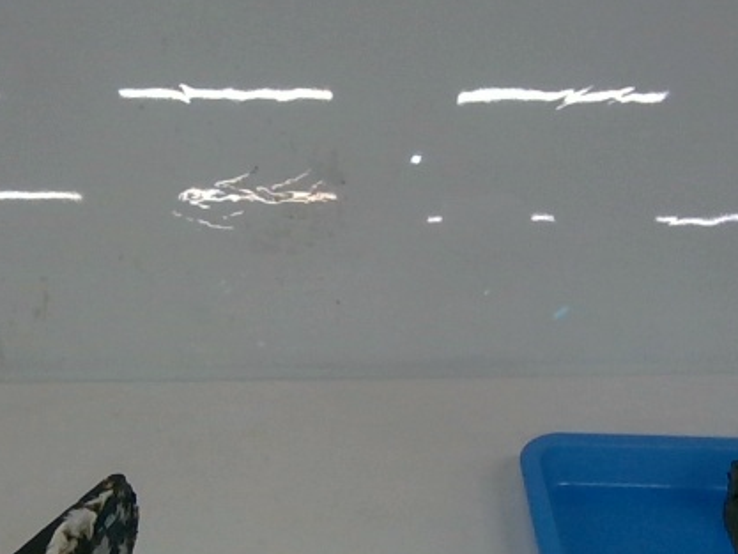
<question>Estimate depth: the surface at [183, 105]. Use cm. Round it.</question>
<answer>It's roughly 62cm from the lens.</answer>
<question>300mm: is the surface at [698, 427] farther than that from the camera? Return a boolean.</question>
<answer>true</answer>
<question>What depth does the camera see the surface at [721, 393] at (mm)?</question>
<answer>Roughly 607mm.</answer>
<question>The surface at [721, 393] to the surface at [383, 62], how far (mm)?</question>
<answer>Best guess: 405mm.</answer>
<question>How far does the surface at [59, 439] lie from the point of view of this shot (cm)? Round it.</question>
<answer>It's 56cm away.</answer>
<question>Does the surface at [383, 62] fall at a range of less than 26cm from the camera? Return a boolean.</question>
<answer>false</answer>
